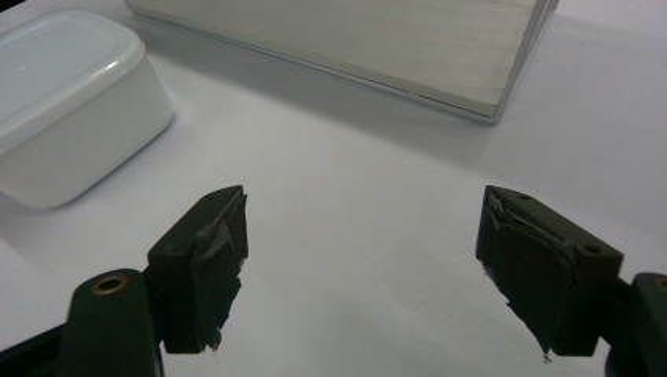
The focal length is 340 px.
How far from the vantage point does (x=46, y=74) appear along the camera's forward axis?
7.92 inches

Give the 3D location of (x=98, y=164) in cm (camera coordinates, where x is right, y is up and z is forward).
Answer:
(-15.5, 1.6, 22.4)

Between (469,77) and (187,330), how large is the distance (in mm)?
232

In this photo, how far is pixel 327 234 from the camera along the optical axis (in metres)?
0.19

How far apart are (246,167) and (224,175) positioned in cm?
1.5

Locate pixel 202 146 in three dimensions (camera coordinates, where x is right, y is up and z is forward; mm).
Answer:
(-93, 29, 244)

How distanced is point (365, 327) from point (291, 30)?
246mm

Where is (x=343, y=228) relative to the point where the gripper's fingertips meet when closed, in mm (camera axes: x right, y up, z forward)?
(-3, -16, 83)

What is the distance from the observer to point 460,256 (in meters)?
0.18

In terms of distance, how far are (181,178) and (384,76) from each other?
0.16 metres

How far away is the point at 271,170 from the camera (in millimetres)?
225

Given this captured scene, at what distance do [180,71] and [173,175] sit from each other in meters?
0.12

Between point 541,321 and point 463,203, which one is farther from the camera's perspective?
point 463,203

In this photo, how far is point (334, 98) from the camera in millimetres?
260

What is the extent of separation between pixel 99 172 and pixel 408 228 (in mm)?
204

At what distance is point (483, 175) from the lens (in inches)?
8.10

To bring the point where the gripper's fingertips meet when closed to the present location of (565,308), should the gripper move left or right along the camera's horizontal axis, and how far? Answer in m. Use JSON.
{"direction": "right", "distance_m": 0.038}

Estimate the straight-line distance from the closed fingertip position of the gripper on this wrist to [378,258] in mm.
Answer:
78

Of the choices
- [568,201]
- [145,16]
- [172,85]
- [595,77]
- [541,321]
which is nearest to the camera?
[541,321]

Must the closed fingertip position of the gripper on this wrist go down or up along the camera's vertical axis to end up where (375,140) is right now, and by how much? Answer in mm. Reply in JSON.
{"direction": "up", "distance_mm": 39}

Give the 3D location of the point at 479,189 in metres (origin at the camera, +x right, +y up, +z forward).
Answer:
(0.086, -0.001, 0.201)

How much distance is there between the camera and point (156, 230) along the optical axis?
20.6 cm

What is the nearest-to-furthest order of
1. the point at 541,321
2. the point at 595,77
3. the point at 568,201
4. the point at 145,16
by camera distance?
the point at 541,321 → the point at 568,201 → the point at 595,77 → the point at 145,16

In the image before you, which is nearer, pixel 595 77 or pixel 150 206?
pixel 150 206

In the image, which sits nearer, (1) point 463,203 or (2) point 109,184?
(1) point 463,203

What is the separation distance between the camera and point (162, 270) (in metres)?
0.07

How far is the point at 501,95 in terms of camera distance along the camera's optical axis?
217 millimetres
